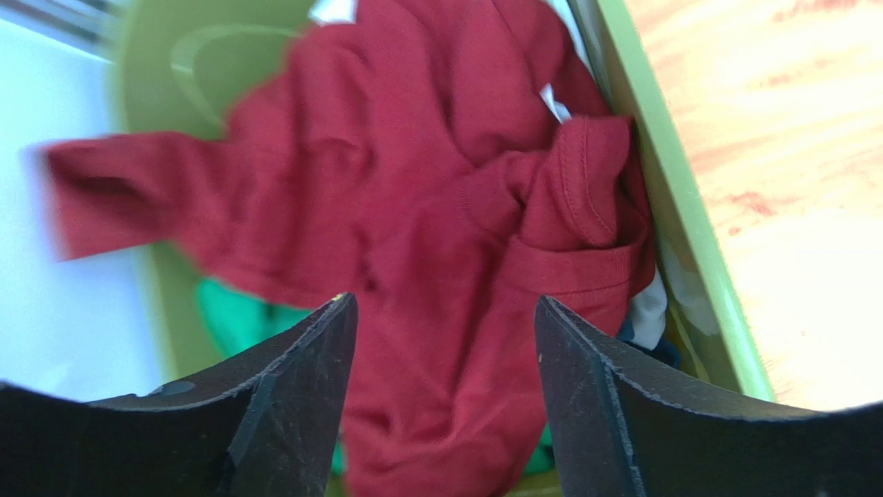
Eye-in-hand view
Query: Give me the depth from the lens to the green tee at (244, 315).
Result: approx. 25.0cm
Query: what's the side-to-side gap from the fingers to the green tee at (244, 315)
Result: 11.3cm left
